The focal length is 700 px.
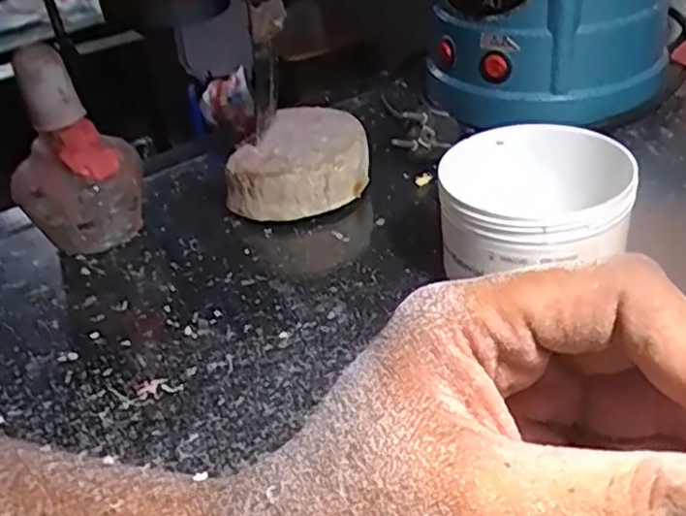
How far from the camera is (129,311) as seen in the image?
38.4 centimetres

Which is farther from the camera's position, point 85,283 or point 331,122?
point 331,122

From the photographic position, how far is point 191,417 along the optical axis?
0.314 m

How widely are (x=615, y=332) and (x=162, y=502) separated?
0.410ft

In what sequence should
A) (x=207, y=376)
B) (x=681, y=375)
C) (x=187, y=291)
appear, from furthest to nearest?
(x=187, y=291) → (x=207, y=376) → (x=681, y=375)

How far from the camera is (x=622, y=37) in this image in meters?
0.455

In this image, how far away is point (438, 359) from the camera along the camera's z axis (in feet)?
0.530

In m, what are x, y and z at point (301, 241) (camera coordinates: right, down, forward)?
(-0.025, -0.010, 0.422)

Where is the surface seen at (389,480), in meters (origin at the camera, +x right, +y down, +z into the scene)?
(0.010, 0.048, 0.153)

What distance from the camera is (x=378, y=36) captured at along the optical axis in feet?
3.001

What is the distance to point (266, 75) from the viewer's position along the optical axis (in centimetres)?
41.7

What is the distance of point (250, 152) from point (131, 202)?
8.0cm

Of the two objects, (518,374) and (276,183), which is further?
(276,183)

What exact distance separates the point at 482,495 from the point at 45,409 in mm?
252

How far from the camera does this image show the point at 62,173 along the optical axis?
1.338 ft

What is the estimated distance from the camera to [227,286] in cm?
38.9

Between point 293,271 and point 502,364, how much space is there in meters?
0.243

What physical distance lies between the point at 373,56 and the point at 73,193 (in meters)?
0.599

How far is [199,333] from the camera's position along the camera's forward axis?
0.361 m

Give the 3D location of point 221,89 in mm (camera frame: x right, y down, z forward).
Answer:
(-153, -212, 885)

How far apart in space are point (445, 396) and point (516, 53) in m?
0.349

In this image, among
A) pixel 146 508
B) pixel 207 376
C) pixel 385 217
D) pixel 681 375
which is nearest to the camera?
pixel 681 375
